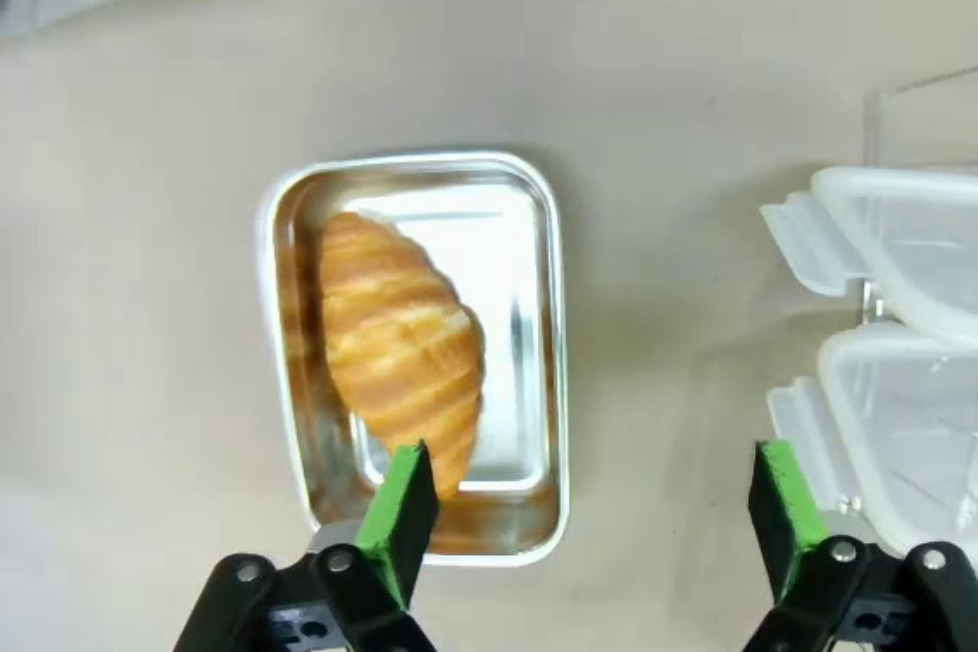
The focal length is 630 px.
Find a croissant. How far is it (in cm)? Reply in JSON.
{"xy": [404, 342], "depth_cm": 26.8}
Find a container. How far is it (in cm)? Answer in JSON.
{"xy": [476, 207], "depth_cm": 29.7}
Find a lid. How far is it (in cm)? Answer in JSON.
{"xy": [959, 463], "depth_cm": 30.6}
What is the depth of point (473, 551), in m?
0.274
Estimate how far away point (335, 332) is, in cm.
27.0
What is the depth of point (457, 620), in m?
0.331
